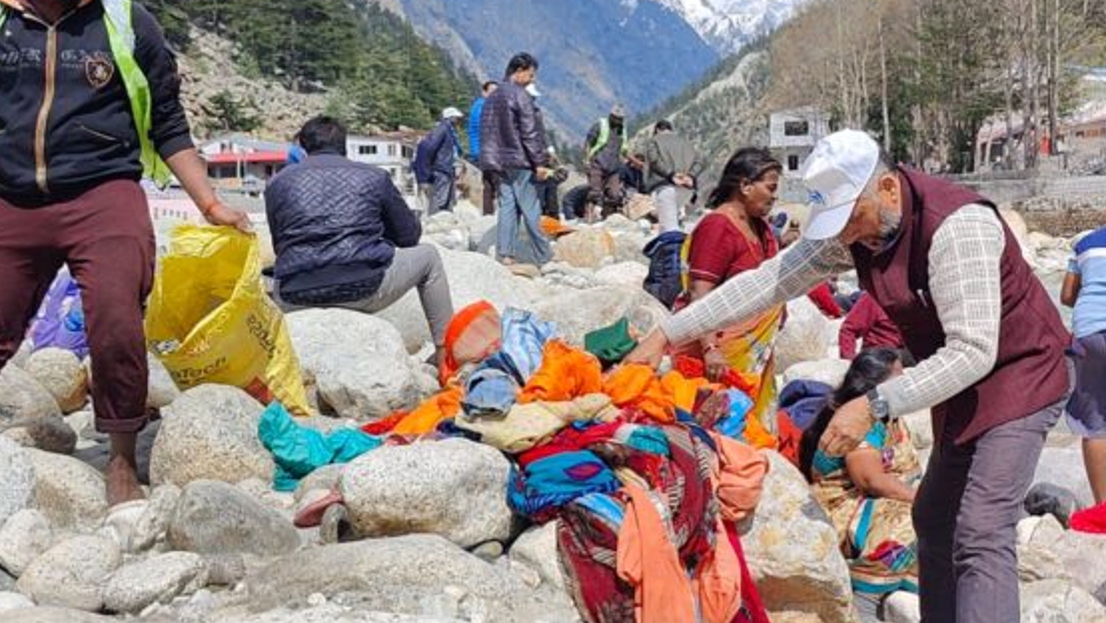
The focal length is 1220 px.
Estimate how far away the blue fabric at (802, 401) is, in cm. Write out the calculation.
Edge pixels: (778, 397), (832, 397)
Physical size ~ 24.9 cm
Size in pixels = 832 - 778 = 54 px
Distance from the camera = focal length * physical size / size in pixels = 1220 * 24.9 / 54 = 562.6 cm
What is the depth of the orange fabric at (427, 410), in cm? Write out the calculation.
Edge pixels: (395, 437), (462, 389)
Physical size ~ 30.7 cm
Size in pixels = sqrt((462 - 395)**2 + (437 - 389)**2) = 82 px
Distance from the camera = focal length * physical size / size in pixels = 1220 * 30.7 / 82 = 456.8 cm
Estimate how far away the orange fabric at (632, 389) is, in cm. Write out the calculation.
Edge pixels: (600, 386), (675, 407)
Physical size ~ 26.5 cm
Size in pixels = sqrt((675 - 600)**2 + (407 - 386)**2) = 78 px
Distance from the camera = focal length * physical size / size in pixels = 1220 * 26.5 / 78 = 414.5 cm
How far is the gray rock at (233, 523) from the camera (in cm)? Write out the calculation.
Edge pixels: (165, 534), (301, 539)
Physical size ~ 40.2 cm
Size in pixels = sqrt((301 - 165)**2 + (539 - 534)**2) = 136 px
Distance from the camera = focal length * physical size / size in pixels = 1220 * 40.2 / 136 = 360.6 cm
